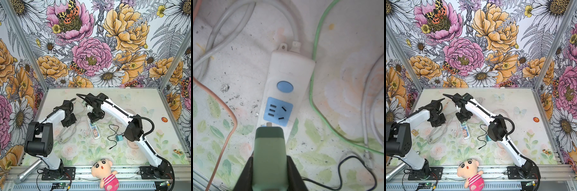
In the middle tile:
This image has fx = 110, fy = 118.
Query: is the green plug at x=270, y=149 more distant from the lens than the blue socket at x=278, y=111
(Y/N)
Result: N
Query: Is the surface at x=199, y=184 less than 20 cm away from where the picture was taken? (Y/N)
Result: N
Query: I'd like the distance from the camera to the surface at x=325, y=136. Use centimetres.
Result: 18.3 cm
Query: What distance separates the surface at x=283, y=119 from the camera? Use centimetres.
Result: 14.6 cm
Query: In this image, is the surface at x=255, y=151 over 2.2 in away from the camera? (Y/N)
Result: Y
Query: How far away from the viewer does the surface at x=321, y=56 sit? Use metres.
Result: 0.150 m
